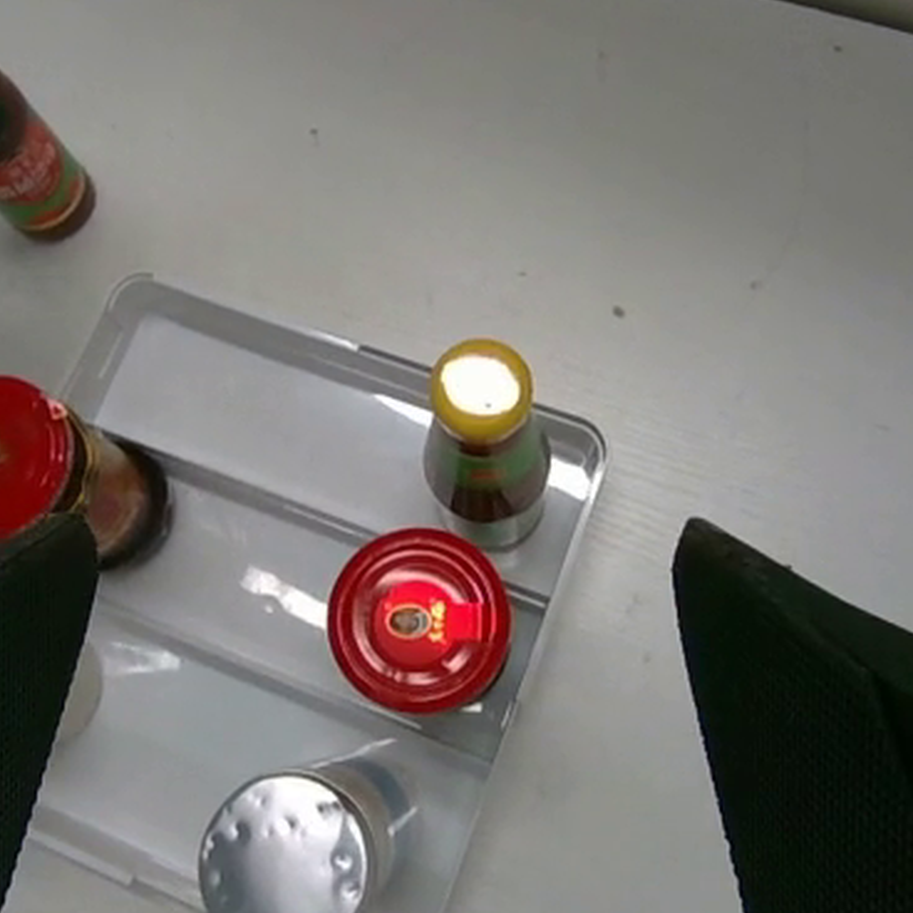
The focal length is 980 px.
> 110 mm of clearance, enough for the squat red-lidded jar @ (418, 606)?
yes
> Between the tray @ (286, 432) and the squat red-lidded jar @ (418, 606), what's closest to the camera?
squat red-lidded jar
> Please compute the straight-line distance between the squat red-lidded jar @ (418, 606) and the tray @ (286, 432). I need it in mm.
189
